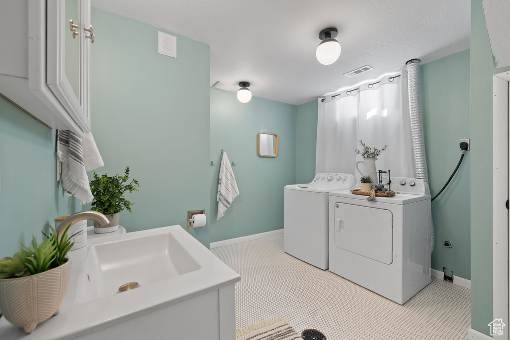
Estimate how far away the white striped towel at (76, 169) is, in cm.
95.7
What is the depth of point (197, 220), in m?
1.814
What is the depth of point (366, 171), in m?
2.264
